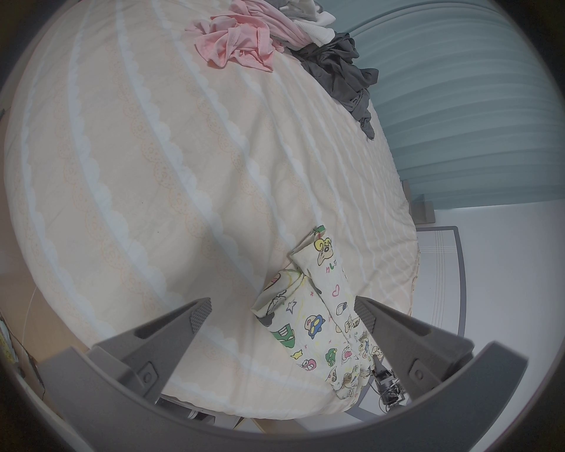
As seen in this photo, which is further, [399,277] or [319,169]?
[399,277]

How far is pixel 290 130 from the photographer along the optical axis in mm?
225

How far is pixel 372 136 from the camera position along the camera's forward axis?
1.591 ft

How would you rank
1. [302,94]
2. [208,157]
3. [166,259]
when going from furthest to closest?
[302,94], [208,157], [166,259]

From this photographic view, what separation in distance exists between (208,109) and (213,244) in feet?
0.514

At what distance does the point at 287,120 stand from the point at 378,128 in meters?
0.853

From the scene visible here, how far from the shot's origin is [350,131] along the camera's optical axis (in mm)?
396

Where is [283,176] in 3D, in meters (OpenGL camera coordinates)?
(0.002, 0.070, -0.208)

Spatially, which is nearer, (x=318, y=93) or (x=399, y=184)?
(x=318, y=93)

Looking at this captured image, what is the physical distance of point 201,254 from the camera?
0.448ft

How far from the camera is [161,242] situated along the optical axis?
4.47 inches

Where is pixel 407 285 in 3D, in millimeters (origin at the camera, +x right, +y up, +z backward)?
(545, -260, -520)

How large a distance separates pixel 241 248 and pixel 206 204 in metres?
0.060

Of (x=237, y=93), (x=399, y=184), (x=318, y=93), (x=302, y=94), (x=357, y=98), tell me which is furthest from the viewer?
(x=399, y=184)

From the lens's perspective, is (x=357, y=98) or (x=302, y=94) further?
(x=357, y=98)

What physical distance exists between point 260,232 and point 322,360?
277mm

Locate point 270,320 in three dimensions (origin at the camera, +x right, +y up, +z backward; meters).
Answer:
(-0.013, -0.109, -0.160)

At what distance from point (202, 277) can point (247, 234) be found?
6.6cm

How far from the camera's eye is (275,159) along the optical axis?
200 millimetres

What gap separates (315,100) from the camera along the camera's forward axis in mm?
290

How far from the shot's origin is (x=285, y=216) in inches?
8.19

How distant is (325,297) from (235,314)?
139 millimetres

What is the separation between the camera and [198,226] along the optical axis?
136 mm
